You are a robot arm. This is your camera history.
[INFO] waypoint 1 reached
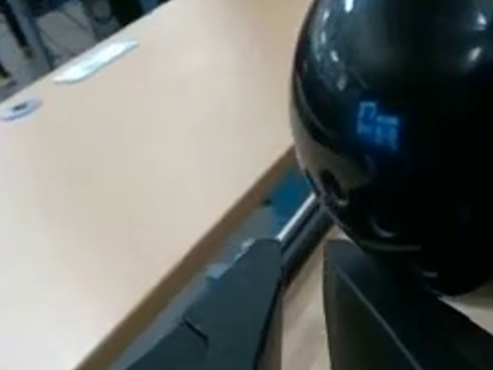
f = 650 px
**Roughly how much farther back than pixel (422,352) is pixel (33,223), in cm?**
69.1 cm

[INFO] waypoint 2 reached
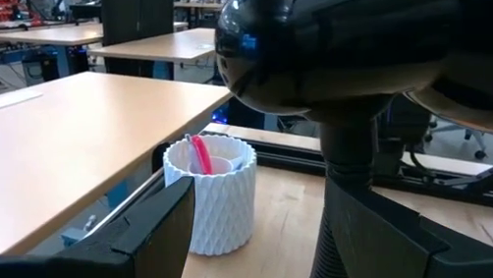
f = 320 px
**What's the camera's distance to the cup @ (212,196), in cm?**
35.6 cm

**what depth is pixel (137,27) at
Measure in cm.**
227.8 cm

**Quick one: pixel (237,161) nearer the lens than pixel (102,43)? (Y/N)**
Y

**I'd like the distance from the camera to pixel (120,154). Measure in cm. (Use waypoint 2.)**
66.7 cm

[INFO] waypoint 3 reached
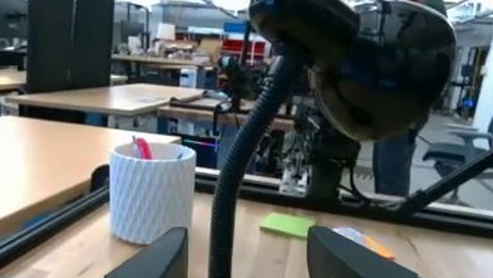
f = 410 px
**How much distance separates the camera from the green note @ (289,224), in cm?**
64.2 cm

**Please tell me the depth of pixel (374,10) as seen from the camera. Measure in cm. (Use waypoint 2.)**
8.3 cm

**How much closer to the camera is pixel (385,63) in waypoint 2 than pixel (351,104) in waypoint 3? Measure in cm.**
26.4 cm

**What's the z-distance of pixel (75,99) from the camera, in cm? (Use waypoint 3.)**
210.6 cm

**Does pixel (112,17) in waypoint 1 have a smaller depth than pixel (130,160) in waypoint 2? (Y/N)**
N

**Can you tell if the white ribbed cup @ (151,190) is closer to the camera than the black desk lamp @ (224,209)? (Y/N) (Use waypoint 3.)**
N

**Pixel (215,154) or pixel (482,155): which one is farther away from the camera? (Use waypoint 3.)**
pixel (215,154)

